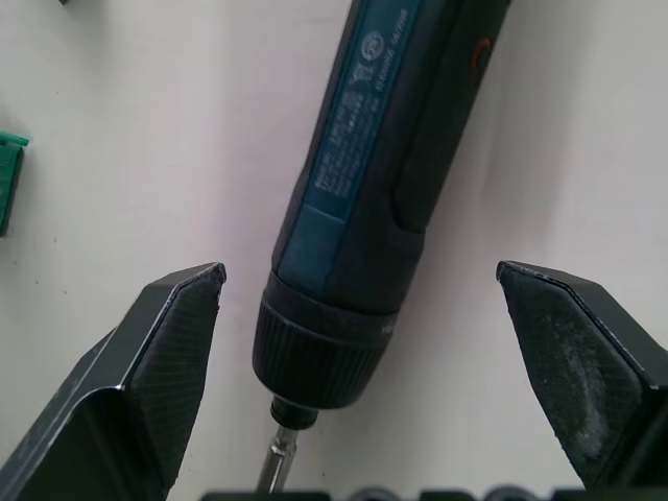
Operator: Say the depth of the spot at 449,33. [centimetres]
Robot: 8.7 centimetres or so.
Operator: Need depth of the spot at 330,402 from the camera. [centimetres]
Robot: It's roughly 10.9 centimetres from the lens.
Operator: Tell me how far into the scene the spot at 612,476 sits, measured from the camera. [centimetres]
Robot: Looks like 6.3 centimetres.
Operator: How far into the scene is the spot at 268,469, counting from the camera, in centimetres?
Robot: Around 12.2 centimetres.
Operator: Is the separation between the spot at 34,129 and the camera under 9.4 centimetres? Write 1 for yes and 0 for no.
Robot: 0
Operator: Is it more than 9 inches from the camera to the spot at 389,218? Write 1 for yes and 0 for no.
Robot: 0
